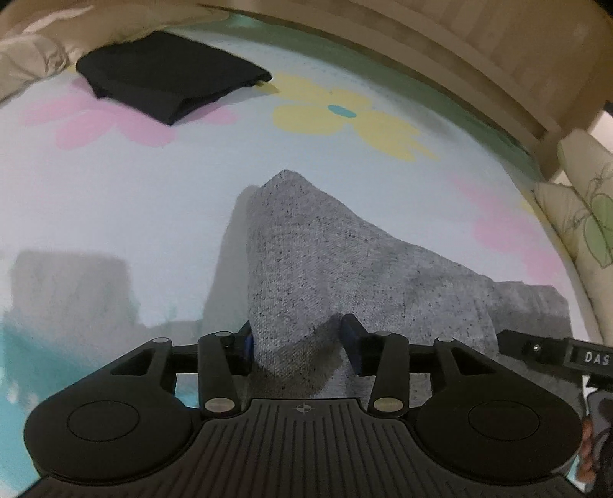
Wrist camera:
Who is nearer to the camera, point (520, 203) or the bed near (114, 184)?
The nearer one is the bed near (114, 184).
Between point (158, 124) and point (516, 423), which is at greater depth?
Point (158, 124) is further away.
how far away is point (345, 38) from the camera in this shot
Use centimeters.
About 78.0 centimeters.
